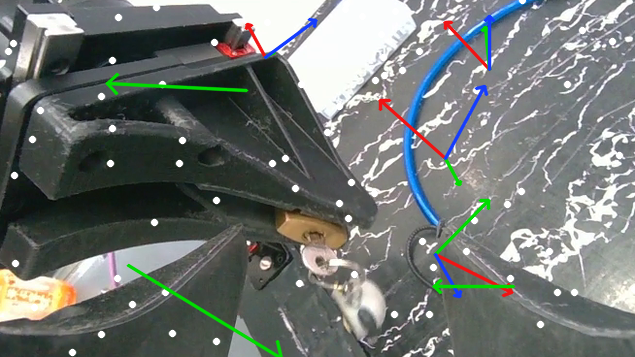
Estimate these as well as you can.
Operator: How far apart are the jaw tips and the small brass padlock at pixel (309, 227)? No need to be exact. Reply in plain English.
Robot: The small brass padlock at pixel (309, 227) lies roughly 2 cm from the fingertips.
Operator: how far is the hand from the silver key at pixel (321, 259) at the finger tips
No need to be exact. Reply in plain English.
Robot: The silver key at pixel (321, 259) lies roughly 4 cm from the fingertips.
